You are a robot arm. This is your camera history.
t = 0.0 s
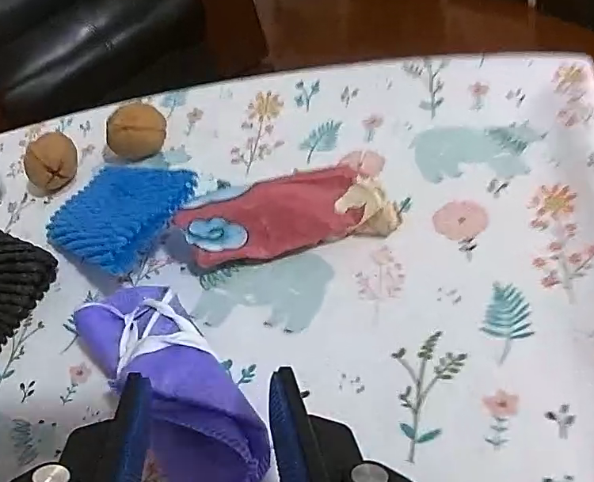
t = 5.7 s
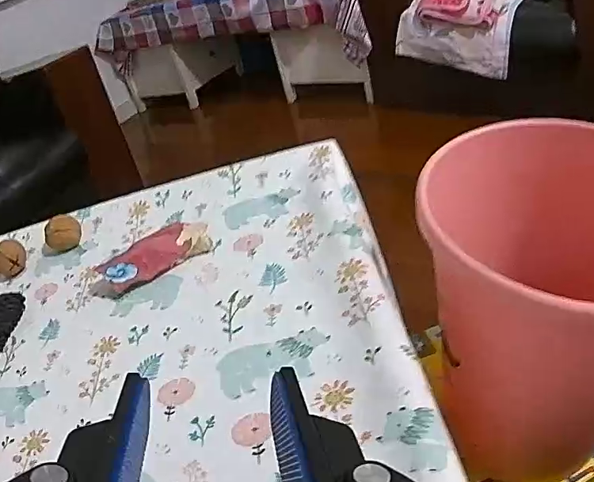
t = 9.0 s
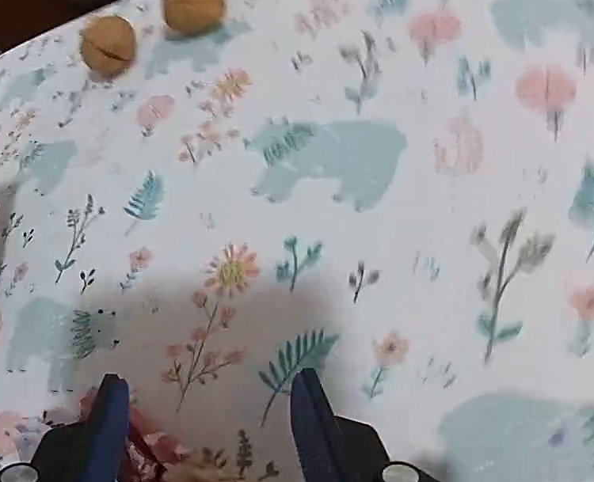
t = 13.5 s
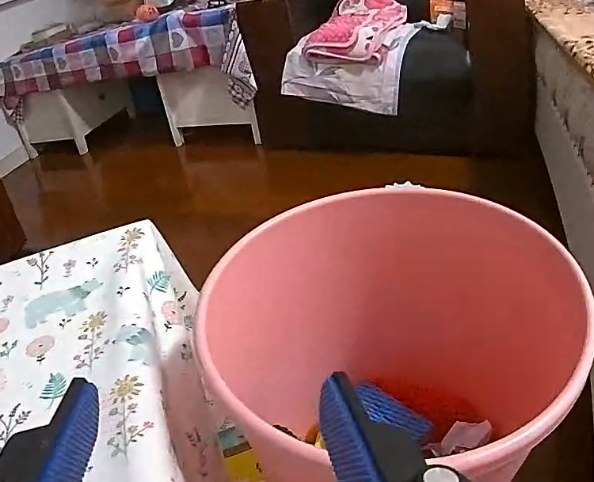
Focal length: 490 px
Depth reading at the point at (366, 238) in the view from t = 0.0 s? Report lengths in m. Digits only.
0.20

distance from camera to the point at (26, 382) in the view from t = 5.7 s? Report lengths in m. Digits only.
0.29

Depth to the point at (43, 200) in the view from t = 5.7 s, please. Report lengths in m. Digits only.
1.19

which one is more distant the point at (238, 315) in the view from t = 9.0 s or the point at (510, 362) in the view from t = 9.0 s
point at (238, 315) in the view from t = 9.0 s

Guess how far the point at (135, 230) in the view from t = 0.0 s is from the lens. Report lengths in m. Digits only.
0.19

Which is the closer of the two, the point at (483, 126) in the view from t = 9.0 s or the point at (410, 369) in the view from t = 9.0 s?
point at (410, 369) in the view from t = 9.0 s

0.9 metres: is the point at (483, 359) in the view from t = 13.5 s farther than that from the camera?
no

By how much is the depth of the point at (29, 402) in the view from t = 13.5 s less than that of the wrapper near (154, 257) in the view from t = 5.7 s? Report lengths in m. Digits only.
0.09

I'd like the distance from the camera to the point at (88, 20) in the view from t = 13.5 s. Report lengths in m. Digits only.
1.98

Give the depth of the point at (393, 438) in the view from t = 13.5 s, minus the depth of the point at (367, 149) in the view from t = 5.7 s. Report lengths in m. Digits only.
-1.43

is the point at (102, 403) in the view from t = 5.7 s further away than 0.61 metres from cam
no

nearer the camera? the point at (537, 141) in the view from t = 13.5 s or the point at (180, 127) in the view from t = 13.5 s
point at (537, 141) in the view from t = 13.5 s

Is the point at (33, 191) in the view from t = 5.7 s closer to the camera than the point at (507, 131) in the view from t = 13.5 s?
yes

